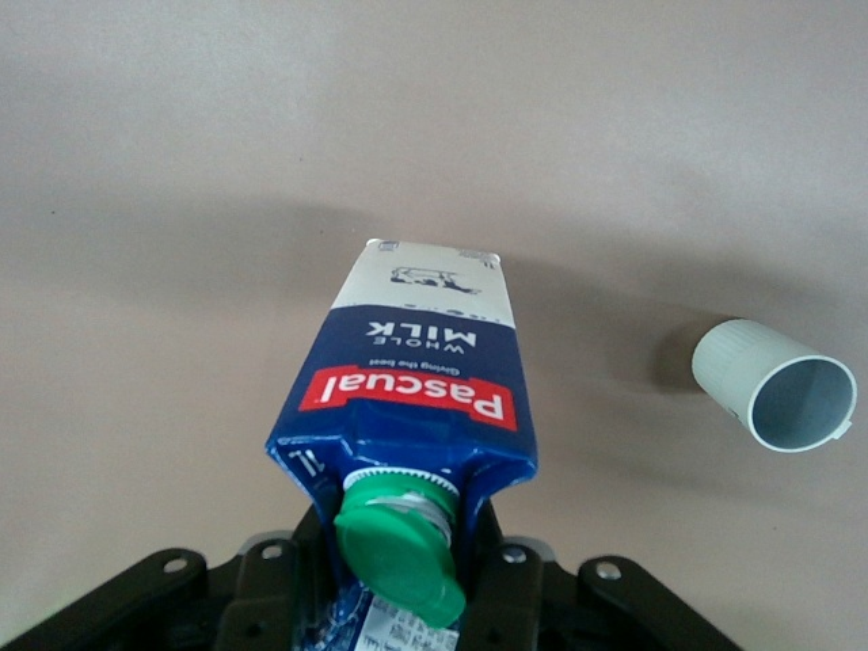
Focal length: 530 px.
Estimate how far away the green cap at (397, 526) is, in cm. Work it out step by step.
Actual size: about 3.1 cm
Endpoints: (393, 472), (403, 608)
Apparent size = sqrt((403 - 393)^2 + (608 - 472)^2) = 136 px
Distance = focal length * actual size / apparent size = 530 * 3.1 / 136 = 12.1 cm
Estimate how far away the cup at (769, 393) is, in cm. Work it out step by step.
Actual size: about 8.4 cm
Endpoints: (751, 432), (794, 341)
Apparent size = sqrt((794 - 751)^2 + (432 - 341)^2) = 101 px
Distance = focal length * actual size / apparent size = 530 * 8.4 / 101 = 44.1 cm
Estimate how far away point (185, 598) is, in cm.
10.4
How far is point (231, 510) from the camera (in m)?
0.52
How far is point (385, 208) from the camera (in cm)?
42.8
